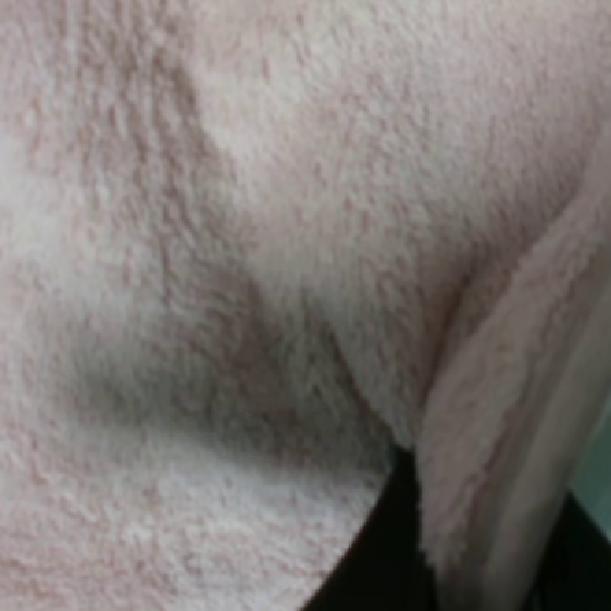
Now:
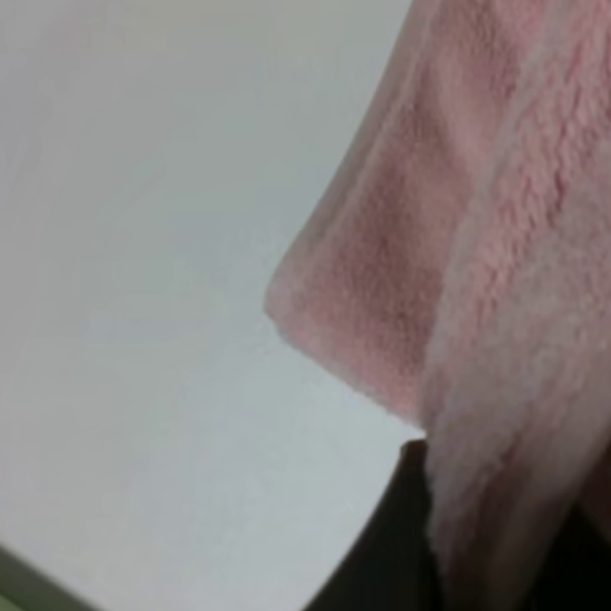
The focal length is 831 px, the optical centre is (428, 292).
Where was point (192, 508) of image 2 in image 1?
out of view
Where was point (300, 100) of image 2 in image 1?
out of view
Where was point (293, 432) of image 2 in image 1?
out of view
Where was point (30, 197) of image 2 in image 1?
out of view
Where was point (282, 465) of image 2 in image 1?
out of view
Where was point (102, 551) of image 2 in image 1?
out of view
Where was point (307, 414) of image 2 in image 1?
out of view
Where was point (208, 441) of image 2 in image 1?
out of view
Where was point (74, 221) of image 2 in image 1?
out of view
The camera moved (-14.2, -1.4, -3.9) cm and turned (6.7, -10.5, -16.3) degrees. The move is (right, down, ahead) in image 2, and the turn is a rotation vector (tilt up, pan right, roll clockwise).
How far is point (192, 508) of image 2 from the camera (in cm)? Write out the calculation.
Match in image 1: out of view, so can't triangulate
Estimated depth: about 21.6 cm
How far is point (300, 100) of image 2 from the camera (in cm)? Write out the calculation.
Match in image 1: out of view, so can't triangulate
Estimated depth: about 20.1 cm
